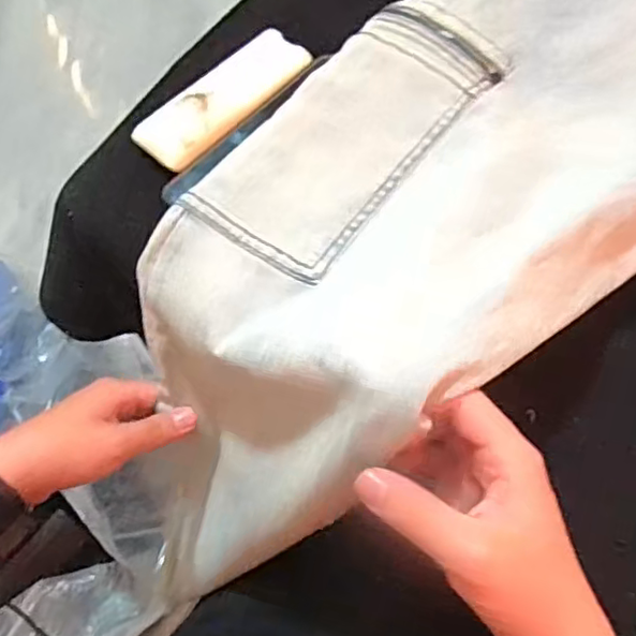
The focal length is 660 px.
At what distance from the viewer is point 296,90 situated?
1.517 feet

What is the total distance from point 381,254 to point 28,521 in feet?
0.908

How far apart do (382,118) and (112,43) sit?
1.300m

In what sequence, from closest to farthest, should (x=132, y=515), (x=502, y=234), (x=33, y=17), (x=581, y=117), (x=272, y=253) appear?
1. (x=502, y=234)
2. (x=272, y=253)
3. (x=581, y=117)
4. (x=132, y=515)
5. (x=33, y=17)

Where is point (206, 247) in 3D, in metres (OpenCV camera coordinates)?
(-0.068, -0.043, 0.413)

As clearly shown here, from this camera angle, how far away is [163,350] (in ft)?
1.460

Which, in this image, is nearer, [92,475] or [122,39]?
[92,475]

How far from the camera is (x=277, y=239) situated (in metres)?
0.409

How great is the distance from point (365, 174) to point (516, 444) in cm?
20.8

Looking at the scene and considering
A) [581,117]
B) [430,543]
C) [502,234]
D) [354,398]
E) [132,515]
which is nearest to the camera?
[430,543]

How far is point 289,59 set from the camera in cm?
47.9

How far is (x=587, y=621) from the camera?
0.284 metres

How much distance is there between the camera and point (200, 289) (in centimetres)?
40.3

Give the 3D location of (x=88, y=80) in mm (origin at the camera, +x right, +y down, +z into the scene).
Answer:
(-506, -520, 1512)

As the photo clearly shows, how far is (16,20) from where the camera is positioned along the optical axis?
1558mm

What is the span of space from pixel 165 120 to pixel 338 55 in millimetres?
128

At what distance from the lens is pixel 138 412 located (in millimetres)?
466

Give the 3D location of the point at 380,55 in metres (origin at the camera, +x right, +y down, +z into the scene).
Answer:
(0.043, -0.179, 0.469)

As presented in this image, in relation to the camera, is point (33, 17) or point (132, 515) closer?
point (132, 515)

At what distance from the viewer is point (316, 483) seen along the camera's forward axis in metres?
0.352

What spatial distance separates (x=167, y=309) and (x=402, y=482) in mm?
195

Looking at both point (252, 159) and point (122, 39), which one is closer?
point (252, 159)

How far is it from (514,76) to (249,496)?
34.5cm
